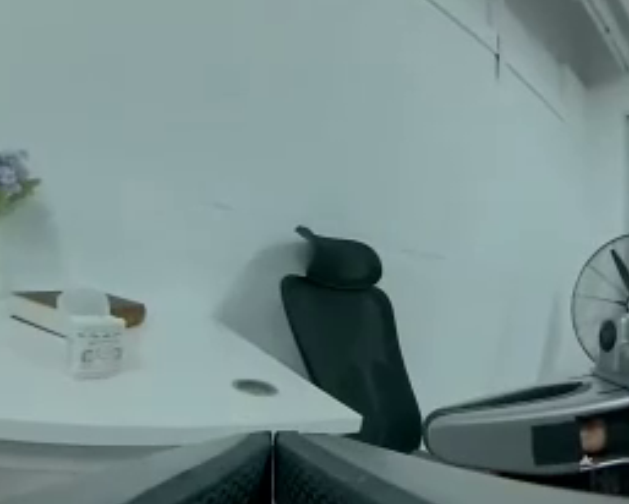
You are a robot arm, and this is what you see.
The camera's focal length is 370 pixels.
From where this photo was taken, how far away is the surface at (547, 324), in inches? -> 86.7 in.
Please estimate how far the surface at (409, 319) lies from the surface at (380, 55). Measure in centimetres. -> 104.5 cm.
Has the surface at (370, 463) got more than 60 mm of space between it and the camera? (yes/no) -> Yes.
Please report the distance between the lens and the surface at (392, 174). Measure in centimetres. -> 137.5 cm.
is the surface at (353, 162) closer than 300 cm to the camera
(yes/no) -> Yes.
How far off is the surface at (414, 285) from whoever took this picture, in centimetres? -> 146.7 cm.
